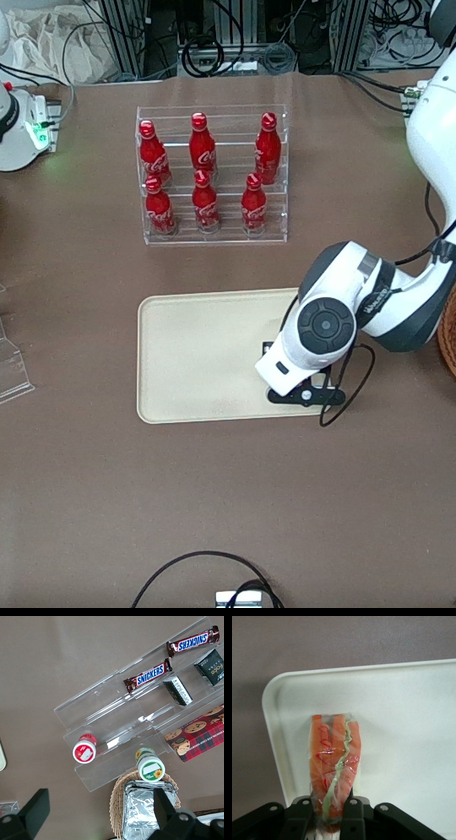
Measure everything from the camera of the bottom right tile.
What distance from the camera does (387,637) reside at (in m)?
0.185

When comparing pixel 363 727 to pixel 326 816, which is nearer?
pixel 326 816

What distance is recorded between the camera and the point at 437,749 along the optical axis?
0.731 ft

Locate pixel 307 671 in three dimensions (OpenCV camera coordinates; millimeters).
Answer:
(-39, -60, 193)

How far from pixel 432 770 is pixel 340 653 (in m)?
0.184

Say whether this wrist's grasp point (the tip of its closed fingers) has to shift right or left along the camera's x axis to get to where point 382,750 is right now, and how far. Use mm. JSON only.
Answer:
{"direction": "right", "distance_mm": 56}

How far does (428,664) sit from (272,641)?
16.4cm

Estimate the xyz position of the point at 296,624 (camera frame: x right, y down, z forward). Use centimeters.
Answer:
(-4.7, -10.3, 18.1)

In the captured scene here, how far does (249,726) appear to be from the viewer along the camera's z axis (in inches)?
8.43

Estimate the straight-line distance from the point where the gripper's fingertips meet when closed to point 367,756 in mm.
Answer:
75

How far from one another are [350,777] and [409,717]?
0.117 metres

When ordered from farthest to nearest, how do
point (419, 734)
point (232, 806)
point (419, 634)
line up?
point (232, 806)
point (419, 734)
point (419, 634)

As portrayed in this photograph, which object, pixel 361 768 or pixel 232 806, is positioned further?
pixel 232 806

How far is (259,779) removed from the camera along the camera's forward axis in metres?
0.237

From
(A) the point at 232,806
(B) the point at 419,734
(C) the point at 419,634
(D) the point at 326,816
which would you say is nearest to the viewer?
(D) the point at 326,816

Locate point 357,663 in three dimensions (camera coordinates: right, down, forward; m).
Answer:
(0.014, -0.068, 0.192)

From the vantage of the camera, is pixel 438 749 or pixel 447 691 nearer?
pixel 447 691

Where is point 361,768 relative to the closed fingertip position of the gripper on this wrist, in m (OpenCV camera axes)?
(0.031, -0.004, 0.066)

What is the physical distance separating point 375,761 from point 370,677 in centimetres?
10.2

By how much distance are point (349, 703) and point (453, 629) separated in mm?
130

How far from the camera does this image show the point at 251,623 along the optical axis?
0.180m

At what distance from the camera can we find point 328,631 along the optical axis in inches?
7.20

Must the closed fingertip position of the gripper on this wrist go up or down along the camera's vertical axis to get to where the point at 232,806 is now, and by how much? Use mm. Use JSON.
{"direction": "down", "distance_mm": 54}

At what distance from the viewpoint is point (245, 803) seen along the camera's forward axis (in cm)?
24.9

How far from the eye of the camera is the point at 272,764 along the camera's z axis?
0.754ft

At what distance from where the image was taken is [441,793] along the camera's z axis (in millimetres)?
244

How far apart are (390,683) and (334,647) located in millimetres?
70
